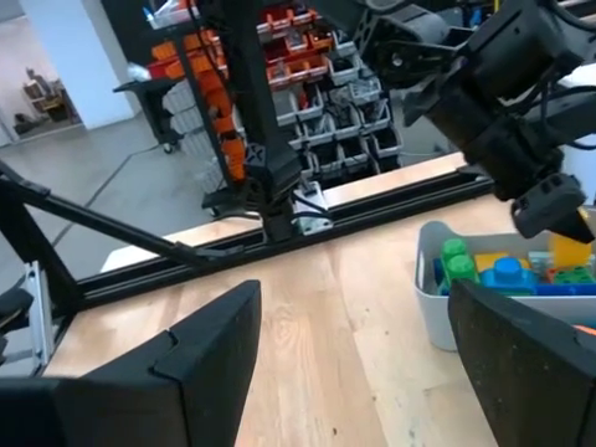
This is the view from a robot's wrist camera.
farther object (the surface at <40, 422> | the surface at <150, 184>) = the surface at <150, 184>
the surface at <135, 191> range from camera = 3.63 m
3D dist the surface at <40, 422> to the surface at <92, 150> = 5.66 m
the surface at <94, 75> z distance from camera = 5.03 m
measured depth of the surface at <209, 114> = 2.60 m
